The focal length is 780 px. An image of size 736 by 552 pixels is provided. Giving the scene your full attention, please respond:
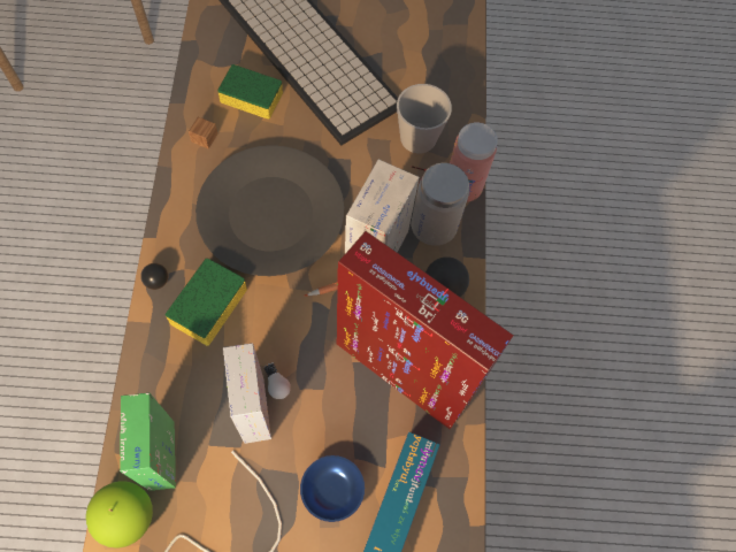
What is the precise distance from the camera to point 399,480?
3.417 ft

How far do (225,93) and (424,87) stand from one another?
1.063 feet

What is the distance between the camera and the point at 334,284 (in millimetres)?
1177

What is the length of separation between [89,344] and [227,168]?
0.851 m

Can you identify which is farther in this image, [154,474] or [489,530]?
[489,530]

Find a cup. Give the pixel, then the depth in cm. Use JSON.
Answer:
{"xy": [422, 114], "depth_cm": 128.7}

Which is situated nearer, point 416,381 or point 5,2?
point 416,381

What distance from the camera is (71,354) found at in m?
1.871

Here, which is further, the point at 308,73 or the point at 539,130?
the point at 539,130

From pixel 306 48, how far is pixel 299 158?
21.8 centimetres

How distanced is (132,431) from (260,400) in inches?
6.05

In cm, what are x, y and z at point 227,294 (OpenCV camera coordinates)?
(-20.4, 2.7, 113.1)

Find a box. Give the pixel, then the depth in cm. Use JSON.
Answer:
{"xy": [147, 442], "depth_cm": 92.4}

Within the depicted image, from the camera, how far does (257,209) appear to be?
4.031 feet

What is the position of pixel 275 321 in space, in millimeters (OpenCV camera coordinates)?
(-137, 67, 1162)

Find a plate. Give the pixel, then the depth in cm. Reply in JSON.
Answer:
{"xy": [269, 211], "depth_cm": 122.9}

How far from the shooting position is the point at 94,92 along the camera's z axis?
216.6 centimetres

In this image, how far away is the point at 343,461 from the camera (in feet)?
3.485

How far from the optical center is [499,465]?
71.28 inches

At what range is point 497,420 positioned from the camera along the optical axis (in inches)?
72.90
